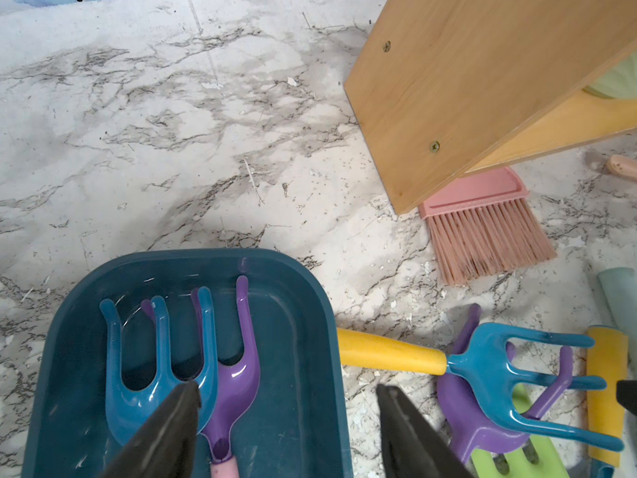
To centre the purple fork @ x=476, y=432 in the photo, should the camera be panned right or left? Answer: right
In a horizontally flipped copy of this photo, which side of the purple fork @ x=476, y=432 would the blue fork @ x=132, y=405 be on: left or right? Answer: right
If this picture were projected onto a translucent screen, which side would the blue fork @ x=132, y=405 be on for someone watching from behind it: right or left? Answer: right
